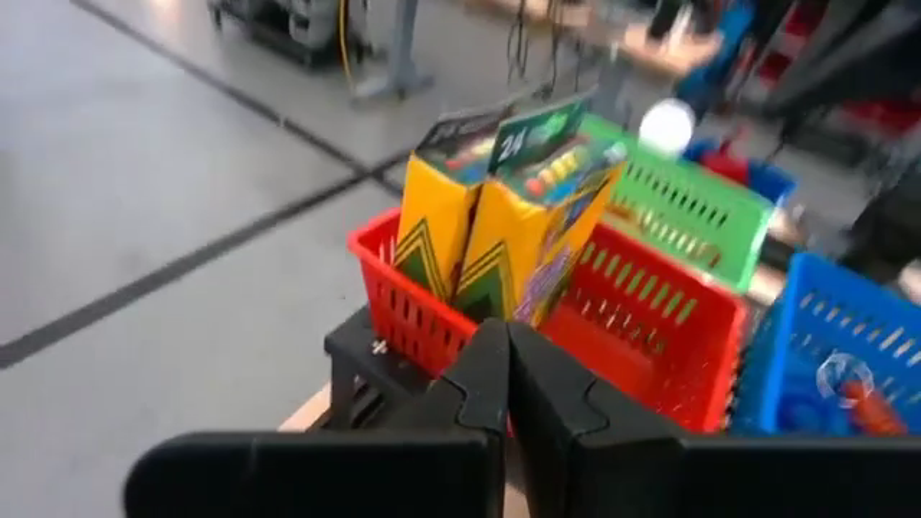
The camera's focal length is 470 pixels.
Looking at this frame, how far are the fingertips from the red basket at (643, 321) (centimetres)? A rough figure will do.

16

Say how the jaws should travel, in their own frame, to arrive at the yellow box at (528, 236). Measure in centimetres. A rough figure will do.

1 right, 1 up, 6 forward

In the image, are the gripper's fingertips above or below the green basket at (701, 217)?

below

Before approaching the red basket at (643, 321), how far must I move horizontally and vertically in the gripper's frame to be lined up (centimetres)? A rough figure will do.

8 right, 6 down

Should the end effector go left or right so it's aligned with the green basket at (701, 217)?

right

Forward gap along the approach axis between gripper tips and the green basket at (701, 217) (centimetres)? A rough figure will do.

21

